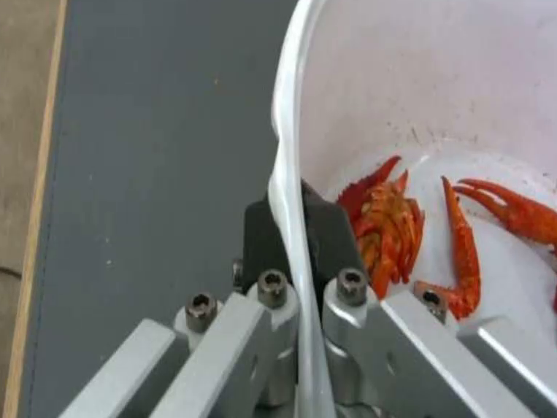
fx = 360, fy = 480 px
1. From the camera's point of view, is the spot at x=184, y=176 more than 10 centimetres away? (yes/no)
yes
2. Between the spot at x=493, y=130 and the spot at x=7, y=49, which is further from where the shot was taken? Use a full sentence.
As for the spot at x=7, y=49 and the spot at x=493, y=130, the farther away is the spot at x=7, y=49.
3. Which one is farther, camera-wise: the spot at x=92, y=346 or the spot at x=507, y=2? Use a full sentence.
Of the spot at x=92, y=346 and the spot at x=507, y=2, the more distant from the viewpoint is the spot at x=507, y=2.
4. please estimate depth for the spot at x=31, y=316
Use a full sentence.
The spot at x=31, y=316 lies at roughly 13.1 centimetres from the camera.
